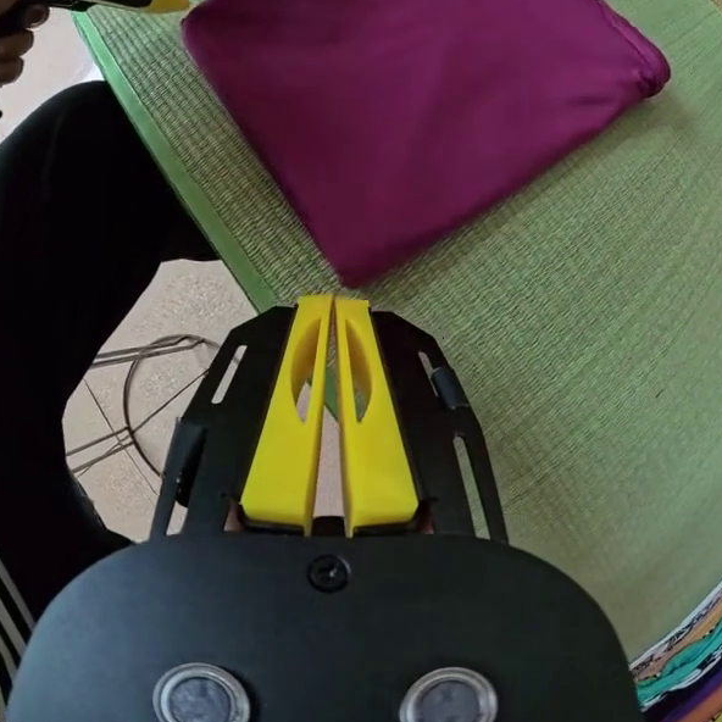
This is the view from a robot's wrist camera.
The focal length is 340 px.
Q: which one closer to camera, pixel (127, 398) or pixel (367, 270)?
A: pixel (367, 270)
Q: Need depth of pixel (584, 268) from the camera. Use centimeters. Roughly is fine.
A: 17 centimeters
Q: Any idea how far pixel (562, 217) is from pixel (367, 270)? Use centimeters. Roughly is fine.
A: 12 centimeters
Q: camera to pixel (562, 217) distance pls
Use centimeters. Roughly is fine.
A: 17 centimeters
Q: does pixel (253, 48) exceed 30 centimeters in distance from the camera
A: nope
Q: Roughly how far is pixel (584, 268) from pixel (253, 48) in the actual scene? Use centimeters. Roughly is fine.
A: 24 centimeters
